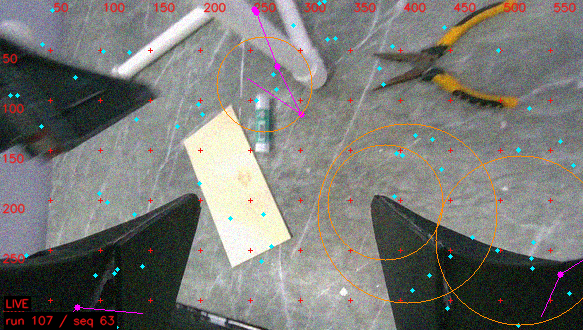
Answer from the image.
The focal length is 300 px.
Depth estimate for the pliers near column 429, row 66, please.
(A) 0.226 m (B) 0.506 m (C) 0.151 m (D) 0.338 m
D
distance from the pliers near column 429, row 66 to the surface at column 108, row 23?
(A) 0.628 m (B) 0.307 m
A
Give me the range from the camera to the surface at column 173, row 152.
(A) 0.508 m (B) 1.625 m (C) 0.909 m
A
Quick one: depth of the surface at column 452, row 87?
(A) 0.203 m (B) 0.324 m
B
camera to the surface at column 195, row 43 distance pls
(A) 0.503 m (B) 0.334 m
A
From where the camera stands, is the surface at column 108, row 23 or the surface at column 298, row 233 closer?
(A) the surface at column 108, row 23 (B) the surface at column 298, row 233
B
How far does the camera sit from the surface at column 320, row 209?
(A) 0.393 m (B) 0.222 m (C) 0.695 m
A
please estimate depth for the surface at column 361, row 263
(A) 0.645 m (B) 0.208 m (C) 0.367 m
C
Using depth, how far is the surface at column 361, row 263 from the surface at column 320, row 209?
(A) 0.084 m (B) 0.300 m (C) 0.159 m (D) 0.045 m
A
